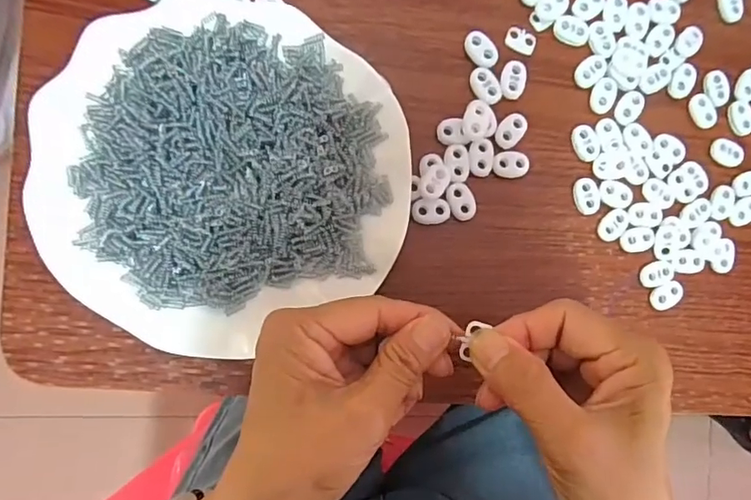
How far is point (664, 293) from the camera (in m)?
0.331
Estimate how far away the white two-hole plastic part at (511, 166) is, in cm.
31.7
